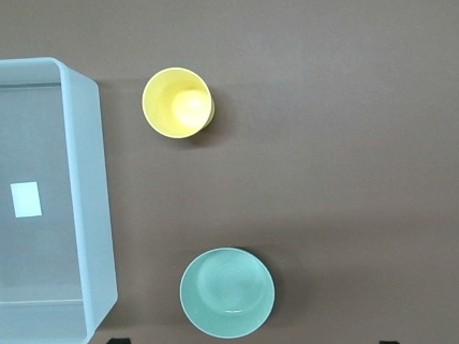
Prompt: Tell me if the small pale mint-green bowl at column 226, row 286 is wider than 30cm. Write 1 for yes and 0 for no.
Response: 0

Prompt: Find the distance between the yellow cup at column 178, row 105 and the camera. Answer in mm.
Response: 524mm

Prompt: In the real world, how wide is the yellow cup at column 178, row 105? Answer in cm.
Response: 8.3cm

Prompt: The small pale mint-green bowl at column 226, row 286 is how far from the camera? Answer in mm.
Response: 570mm

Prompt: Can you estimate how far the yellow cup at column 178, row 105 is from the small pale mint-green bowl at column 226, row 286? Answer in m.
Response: 0.250m

